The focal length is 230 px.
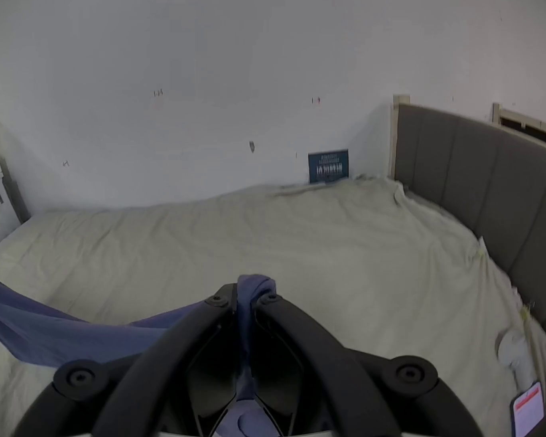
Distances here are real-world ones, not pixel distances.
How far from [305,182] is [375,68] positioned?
57.4 cm

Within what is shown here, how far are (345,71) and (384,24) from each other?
0.297 m

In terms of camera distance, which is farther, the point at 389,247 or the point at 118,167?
the point at 118,167

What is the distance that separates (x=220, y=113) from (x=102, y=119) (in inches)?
21.65

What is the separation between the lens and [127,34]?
559 millimetres

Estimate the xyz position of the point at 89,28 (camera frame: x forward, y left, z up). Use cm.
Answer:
(49.8, 77.2, 78.9)

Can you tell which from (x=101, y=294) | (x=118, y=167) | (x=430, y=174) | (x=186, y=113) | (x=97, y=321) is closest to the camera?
(x=97, y=321)

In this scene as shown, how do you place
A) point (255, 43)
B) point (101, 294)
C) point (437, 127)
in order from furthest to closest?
point (255, 43) > point (437, 127) > point (101, 294)

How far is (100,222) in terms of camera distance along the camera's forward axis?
780mm

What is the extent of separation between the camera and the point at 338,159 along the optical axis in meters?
0.916

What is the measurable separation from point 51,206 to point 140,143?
85.4 cm

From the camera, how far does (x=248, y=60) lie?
0.688 m

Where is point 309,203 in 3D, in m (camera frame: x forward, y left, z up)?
(0.765, -0.125, 0.050)

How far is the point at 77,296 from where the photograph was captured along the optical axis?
1.406 feet

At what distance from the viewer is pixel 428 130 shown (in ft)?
1.888

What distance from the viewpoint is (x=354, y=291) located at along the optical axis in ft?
1.406

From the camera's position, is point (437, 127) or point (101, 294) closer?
point (101, 294)

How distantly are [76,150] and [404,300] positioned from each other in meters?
1.357

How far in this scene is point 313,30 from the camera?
2.092 feet

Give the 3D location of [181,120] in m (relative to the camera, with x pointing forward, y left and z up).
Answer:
(0.783, 0.357, 0.380)

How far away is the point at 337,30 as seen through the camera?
637 mm

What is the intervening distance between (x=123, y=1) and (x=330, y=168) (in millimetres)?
1151

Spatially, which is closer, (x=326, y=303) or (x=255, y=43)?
(x=326, y=303)
